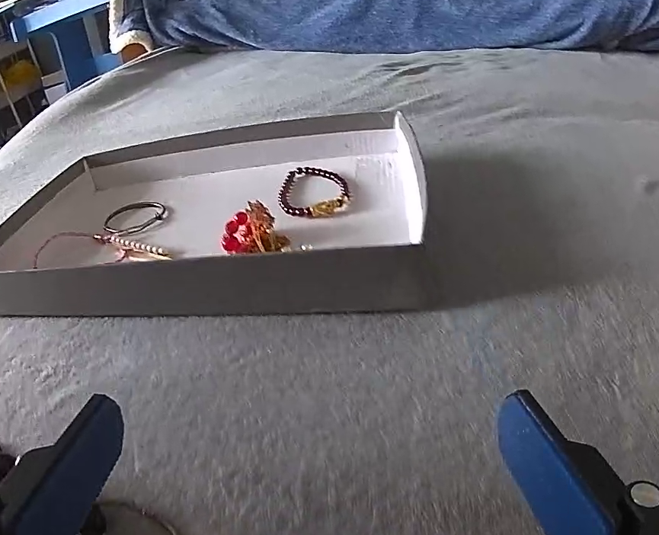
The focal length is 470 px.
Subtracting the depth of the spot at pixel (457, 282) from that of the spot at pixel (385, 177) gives 10.1 centimeters.
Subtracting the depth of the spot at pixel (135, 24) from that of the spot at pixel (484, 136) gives -54.0 centimeters.
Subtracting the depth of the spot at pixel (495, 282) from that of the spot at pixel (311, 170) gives 12.0 centimeters.
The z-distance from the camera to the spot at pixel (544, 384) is 17.1 centimeters.
